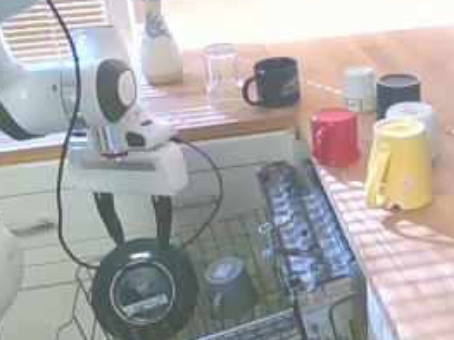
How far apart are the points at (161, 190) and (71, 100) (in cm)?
20.3
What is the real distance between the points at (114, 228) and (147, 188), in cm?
11.7
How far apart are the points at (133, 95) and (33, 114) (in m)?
0.132
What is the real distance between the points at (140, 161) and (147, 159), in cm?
1.4
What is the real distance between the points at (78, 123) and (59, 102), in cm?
3.7
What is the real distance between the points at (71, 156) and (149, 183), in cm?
14.3
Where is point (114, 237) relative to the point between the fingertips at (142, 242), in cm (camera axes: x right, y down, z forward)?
-4.5, -0.8, 0.4
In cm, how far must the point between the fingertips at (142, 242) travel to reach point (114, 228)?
4.9
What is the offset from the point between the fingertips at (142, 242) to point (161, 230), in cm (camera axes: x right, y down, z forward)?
3.9, -2.4, -3.9
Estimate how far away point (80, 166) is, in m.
1.053
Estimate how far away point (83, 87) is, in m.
0.867
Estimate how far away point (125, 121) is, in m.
0.983
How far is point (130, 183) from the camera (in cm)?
102.4
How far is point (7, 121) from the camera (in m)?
0.878
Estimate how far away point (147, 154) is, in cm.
98.1
